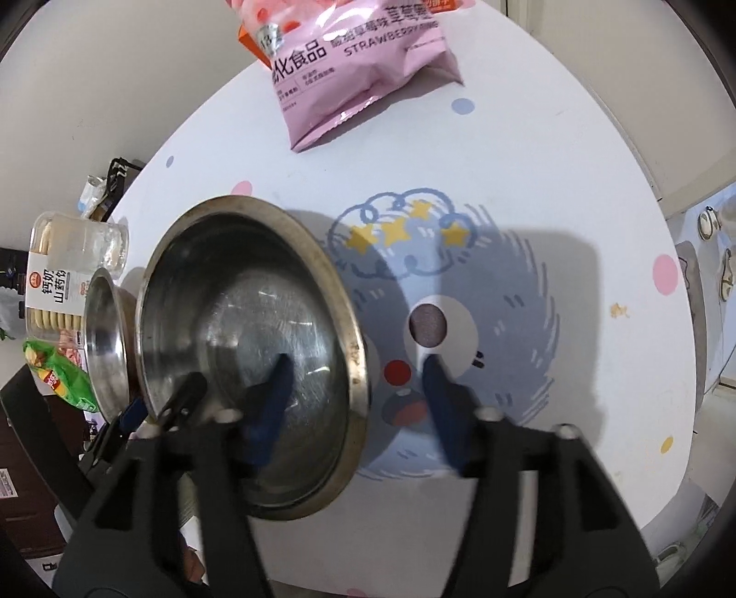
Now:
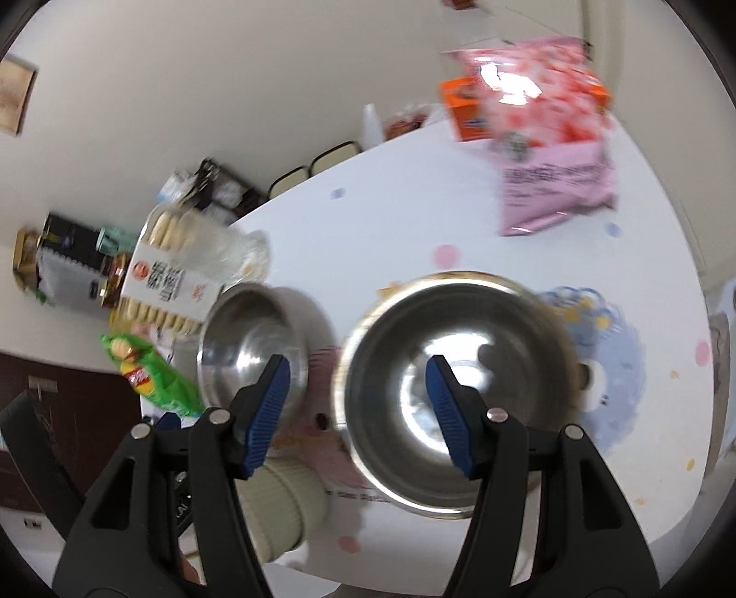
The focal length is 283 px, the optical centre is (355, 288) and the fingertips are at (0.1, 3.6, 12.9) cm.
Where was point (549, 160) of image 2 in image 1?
[307, 38]
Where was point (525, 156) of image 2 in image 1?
[280, 46]
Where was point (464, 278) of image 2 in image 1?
[205, 210]
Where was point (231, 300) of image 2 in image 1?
[94, 290]
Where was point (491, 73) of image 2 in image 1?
out of view
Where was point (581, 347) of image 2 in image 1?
[418, 278]
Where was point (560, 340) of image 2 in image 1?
[313, 268]
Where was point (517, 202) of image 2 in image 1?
[288, 102]
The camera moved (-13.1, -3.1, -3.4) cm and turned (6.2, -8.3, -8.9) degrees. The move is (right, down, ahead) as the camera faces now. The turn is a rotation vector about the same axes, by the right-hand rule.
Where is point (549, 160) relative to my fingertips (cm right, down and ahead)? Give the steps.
Match in image 1: (307, 38)
Lens distortion: too large to triangulate
Depth by eye ≈ 15.8 cm
Right of the camera ≈ 14.3 cm
Down from the camera ≈ -9.5 cm
From the fingertips = (right, down, depth) - fingertips = (14.3, -9.5, 15.8) - (0.1, 3.6, 12.9) = (14.2, -13.1, 2.9) cm
Between the fingers? no
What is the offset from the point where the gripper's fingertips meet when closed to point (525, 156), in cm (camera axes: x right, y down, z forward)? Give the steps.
Match in image 1: (280, 46)
Lens distortion: too large to triangulate
Depth by eye ≈ 16.6 cm
Right of the camera ≈ 12.6 cm
Down from the camera ≈ -9.8 cm
From the fingertips = (right, down, depth) - fingertips = (12.6, -9.8, 16.6) - (0.1, 3.6, 12.9) = (12.5, -13.4, 3.7) cm
Between the fingers? no
